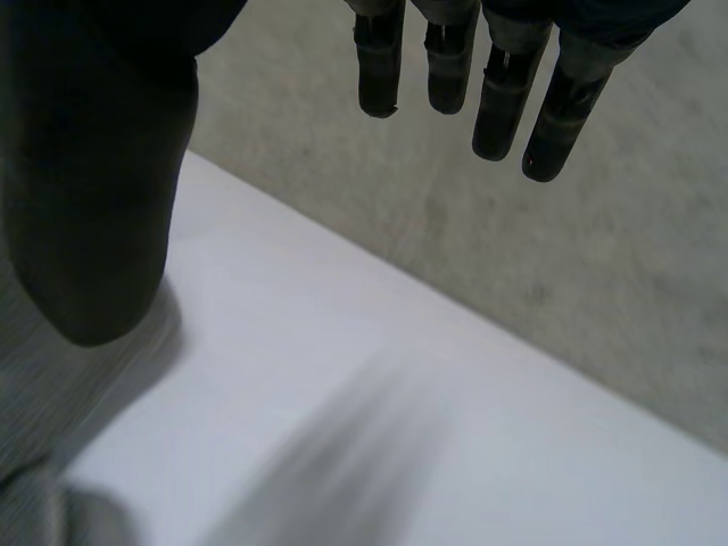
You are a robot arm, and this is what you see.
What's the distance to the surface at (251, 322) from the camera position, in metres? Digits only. 0.460
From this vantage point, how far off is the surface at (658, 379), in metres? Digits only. 0.573
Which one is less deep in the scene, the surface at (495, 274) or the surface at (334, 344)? surface at (334, 344)
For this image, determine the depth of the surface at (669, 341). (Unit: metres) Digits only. 0.557
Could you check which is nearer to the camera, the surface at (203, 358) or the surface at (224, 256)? surface at (203, 358)
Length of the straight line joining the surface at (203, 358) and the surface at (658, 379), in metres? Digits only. 0.557
